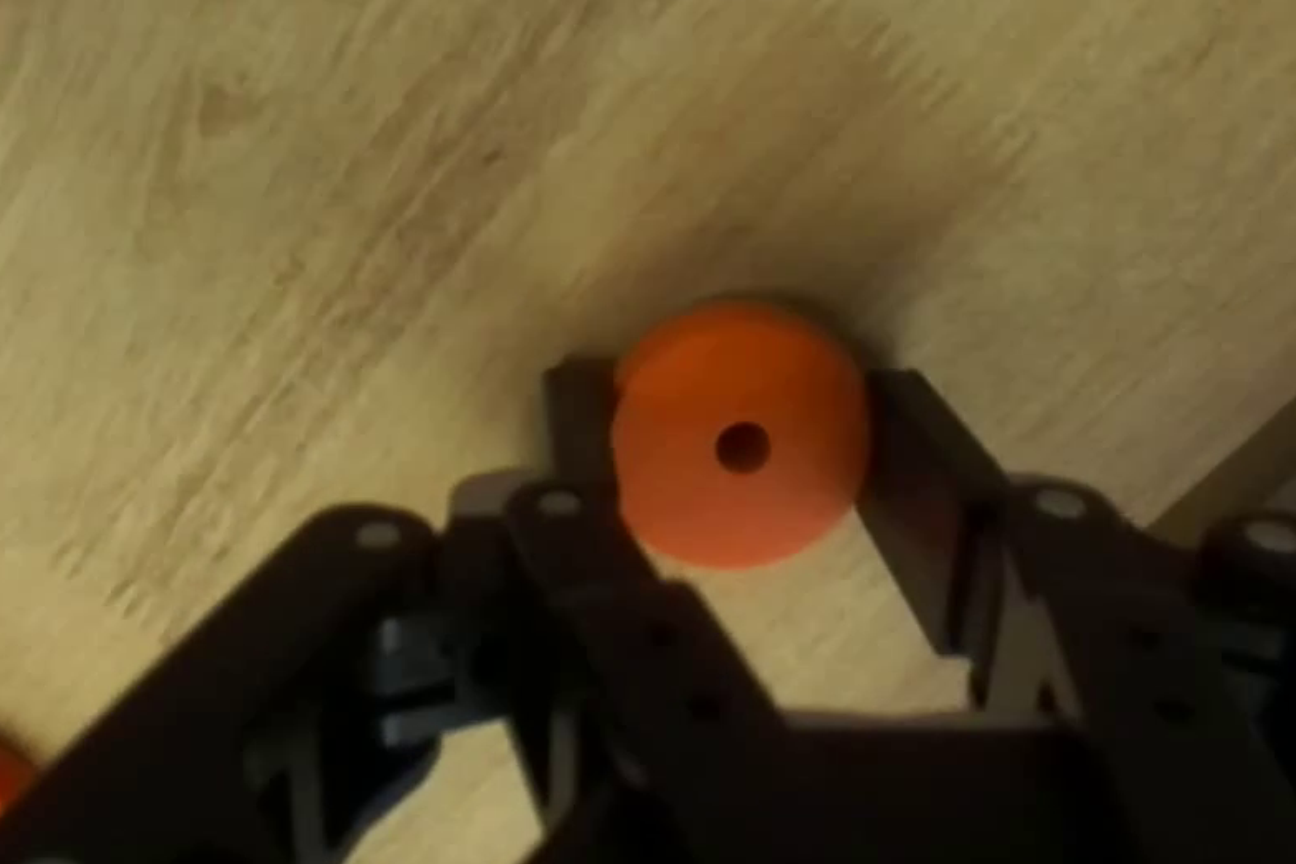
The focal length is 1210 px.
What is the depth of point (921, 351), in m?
0.169
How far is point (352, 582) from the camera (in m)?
0.110
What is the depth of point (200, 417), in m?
0.170
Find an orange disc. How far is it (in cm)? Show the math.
Position in the image: (741, 509)
Edges: (741, 298), (741, 570)
Size in pixels = 570 - 298 = 272 px
Real size ~ 3.7 cm
Distance = focal length * real size / size in pixels = 1210 * 3.7 / 272 = 16.5 cm
